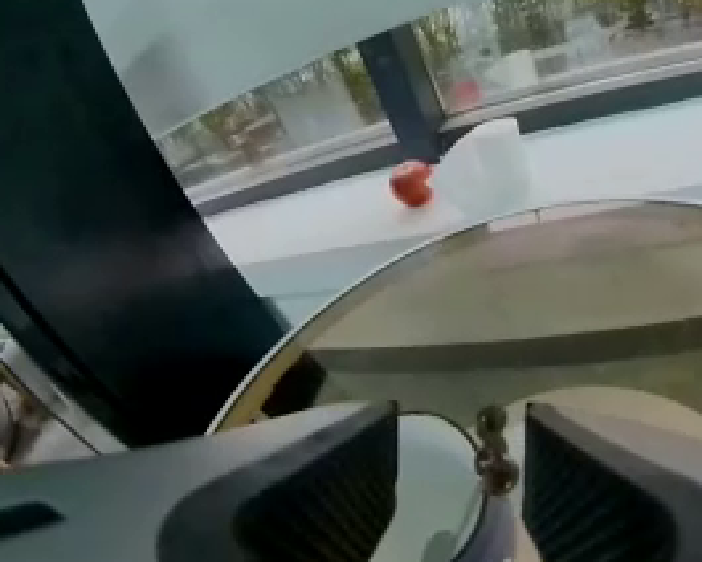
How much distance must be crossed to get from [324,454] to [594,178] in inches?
22.39

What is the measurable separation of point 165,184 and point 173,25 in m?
0.363

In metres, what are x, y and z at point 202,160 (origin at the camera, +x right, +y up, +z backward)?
(-0.574, 0.435, -1.501)

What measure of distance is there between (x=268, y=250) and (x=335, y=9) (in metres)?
0.493

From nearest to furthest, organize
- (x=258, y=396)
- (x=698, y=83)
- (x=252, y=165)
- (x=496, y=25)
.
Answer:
(x=258, y=396), (x=698, y=83), (x=496, y=25), (x=252, y=165)

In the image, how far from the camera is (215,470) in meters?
0.080

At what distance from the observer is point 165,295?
753 millimetres

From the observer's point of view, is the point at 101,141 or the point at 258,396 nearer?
the point at 258,396

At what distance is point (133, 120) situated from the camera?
69.9 centimetres

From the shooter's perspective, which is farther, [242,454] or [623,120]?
[623,120]

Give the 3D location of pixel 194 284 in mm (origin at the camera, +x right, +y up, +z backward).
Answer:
(-305, -12, -805)

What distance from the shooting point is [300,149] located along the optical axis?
1215 millimetres

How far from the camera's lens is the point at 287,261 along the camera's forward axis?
80.8cm

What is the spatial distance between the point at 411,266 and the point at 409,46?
48.9 centimetres

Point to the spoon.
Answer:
[488, 451]

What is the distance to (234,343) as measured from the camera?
0.882 m

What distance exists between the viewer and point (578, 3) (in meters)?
0.628

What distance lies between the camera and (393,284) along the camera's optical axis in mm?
463
